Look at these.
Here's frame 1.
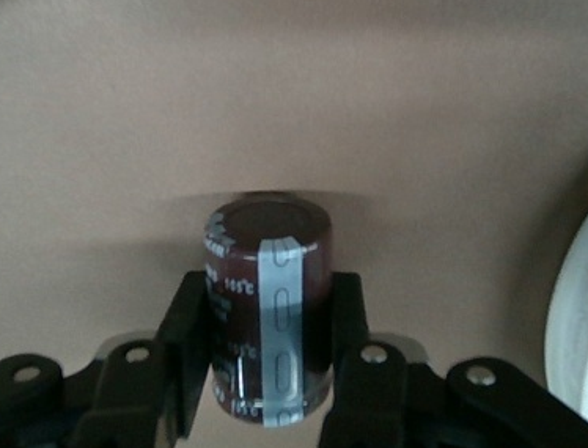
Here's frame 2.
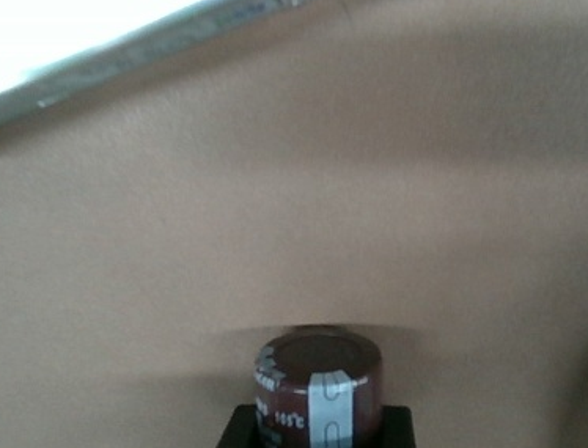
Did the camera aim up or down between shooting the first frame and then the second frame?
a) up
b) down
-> a)
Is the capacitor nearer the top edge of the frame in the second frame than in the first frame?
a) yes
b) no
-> b)
